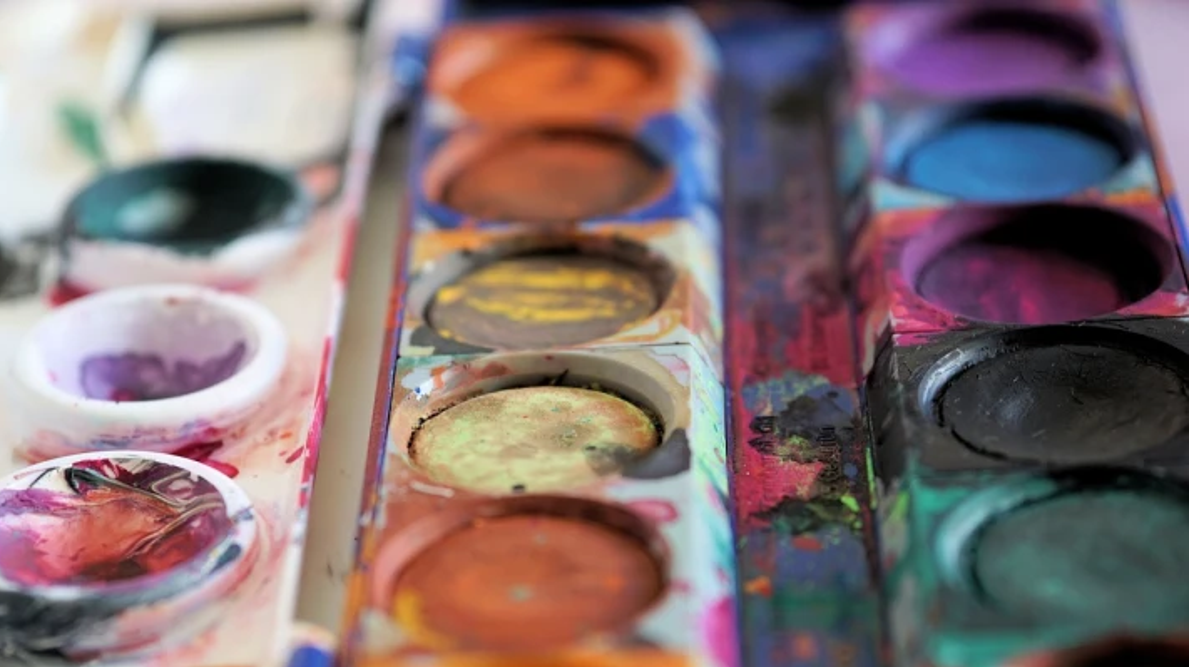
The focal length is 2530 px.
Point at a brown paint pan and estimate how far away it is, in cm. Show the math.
Location: (520, 574)
Opposite edges: (373, 584), (668, 564)
Span in the image = √((668 − 373)² + (584 − 564)²) = 296 px
Actual span ≈ 2.9 cm
Distance = focal length × actual span / span in the image = 2530 × 2.9 / 296 = 24.8 cm
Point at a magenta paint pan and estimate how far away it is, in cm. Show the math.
Location: (1035, 263)
Opposite edges: (902, 266), (1173, 259)
Span in the image = √((1173 − 902)² + (266 − 259)²) = 271 px
Actual span ≈ 3.1 cm
Distance = focal length × actual span / span in the image = 2530 × 3.1 / 271 = 28.9 cm
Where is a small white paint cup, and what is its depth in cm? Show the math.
Location: (144, 370)
Opposite edges: (14, 397), (285, 343)
Span in the image = √((285 − 14)² + (397 − 343)²) = 276 px
Actual span ≈ 3.2 cm
Distance = focal length × actual span / span in the image = 2530 × 3.2 / 276 = 29.3 cm
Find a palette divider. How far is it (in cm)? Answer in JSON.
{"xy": [798, 437], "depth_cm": 27.8}
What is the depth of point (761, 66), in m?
0.351
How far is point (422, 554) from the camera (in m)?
0.255
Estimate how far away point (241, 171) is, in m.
0.323
